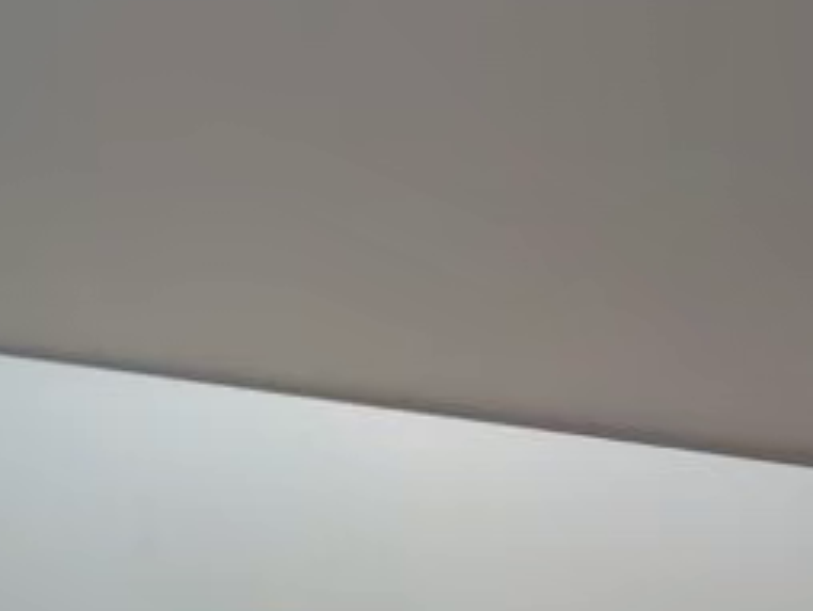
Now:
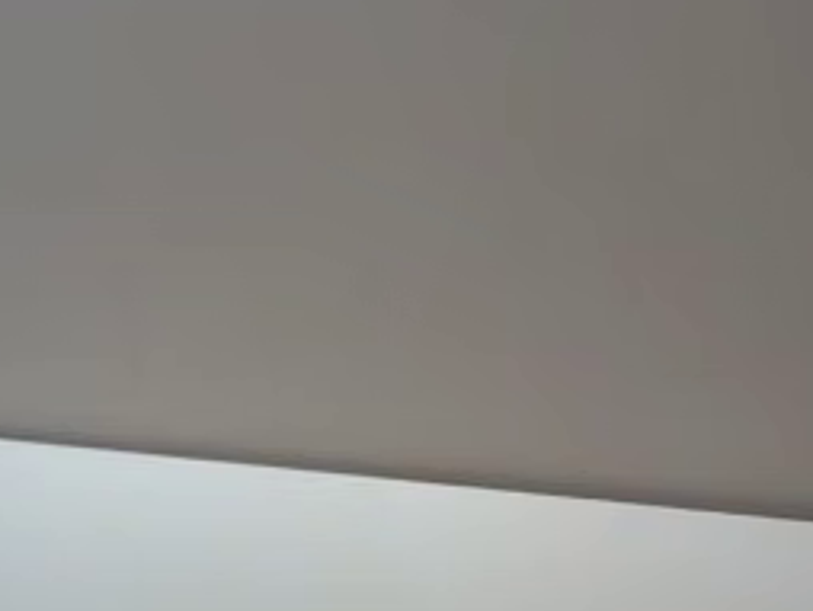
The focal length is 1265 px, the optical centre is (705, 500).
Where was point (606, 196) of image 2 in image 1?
[801, 144]
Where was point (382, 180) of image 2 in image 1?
[566, 124]
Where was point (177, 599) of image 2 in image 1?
[348, 549]
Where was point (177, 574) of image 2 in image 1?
[347, 523]
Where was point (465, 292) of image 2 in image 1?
[646, 243]
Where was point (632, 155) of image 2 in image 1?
out of view
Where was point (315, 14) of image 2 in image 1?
out of view
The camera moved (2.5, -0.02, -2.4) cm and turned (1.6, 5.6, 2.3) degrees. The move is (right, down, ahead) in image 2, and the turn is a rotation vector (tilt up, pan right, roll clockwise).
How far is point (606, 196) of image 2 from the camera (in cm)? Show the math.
In image 1: (801, 144)
Lens distortion: small
Without the rotation = (801, 144) rotated by (-1.6, -5.6, -2.3) degrees = (663, 181)
Shift in x = 663 − 606 = 57 px
Pixels from centre = 663 − 705 = -42 px
Depth = (focal length × move right − pixels from centre × move ahead) ÷ shift = (1265 × 2.5 − (-42) × (-2.4)) ÷ 57 = (3162.5 − 100.8) ÷ 57 = 3061.7 ÷ 57 = 53.7 cm
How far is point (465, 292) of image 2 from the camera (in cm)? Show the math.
In image 1: (646, 243)
Lens distortion: small
Without the rotation = (646, 243) rotated by (-1.6, -5.6, -2.3) degrees = (512, 282)
Shift in x = 512 − 465 = 47 px
Pixels from centre = 512 − 705 = -193 px
Depth = (focal length × move right − pixels from centre × move ahead) ÷ shift = (1265 × 2.5 − (-193) × (-2.4)) ÷ 47 = (3162.5 − 463.2) ÷ 47 = 2699.3 ÷ 47 = 57.4 cm
